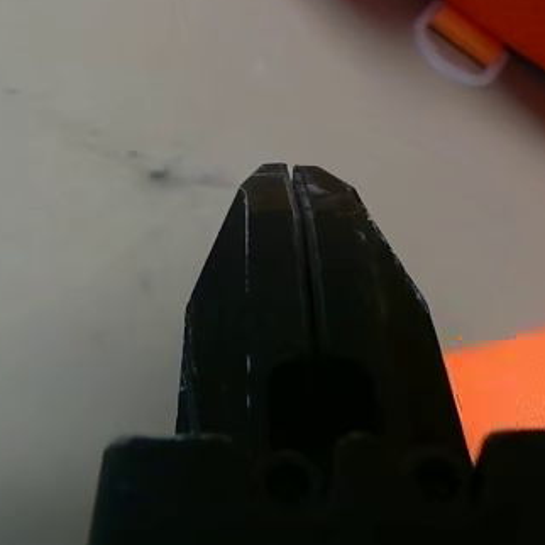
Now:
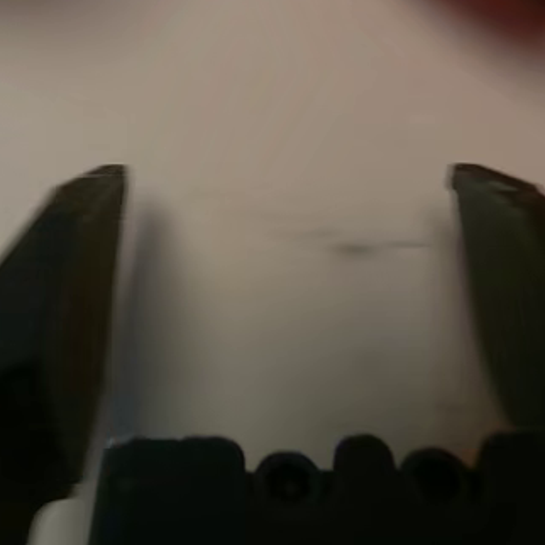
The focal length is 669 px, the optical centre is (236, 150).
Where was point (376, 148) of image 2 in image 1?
[208, 88]
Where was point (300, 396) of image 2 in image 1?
[65, 300]
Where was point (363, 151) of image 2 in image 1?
[194, 88]
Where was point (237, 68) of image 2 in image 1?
out of view
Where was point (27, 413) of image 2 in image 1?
on the gripper
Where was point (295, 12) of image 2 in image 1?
out of view
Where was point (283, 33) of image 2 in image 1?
out of view
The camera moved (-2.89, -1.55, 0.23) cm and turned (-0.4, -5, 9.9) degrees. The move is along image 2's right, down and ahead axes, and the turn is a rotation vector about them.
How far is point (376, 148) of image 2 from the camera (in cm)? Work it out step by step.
Same point in image 1: (208, 88)
Lens distortion: small
Without the rotation = (208, 88) rotated by (0.4, 5, -9.9) degrees = (255, 84)
Parallax in x = 255 - 376 = -121 px
Pixels from centre = 255 - 236 = 19 px
Depth = (focal length * move right - pixels from centre * move ahead) / parallax = (669 * (-2.89) - 19 * 0.23) / (-121) = (-1933.41 - 4.37) / (-121) = -1937.78 / (-121) = 16.0 cm
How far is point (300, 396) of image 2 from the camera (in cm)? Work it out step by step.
Same point in image 1: (65, 300)
Lens distortion: small
Without the rotation = (65, 300) rotated by (0.4, 5, -9.9) degrees = (153, 314)
Parallax in x = 153 - 300 = -147 px
Pixels from centre = 153 - 236 = -83 px
Depth = (focal length * move right - pixels from centre * move ahead) / parallax = (669 * (-2.89) - (-83) * 0.23) / (-147) = (-1933.41 - (-19.09)) / (-147) = -1914.32 / (-147) = 13.0 cm
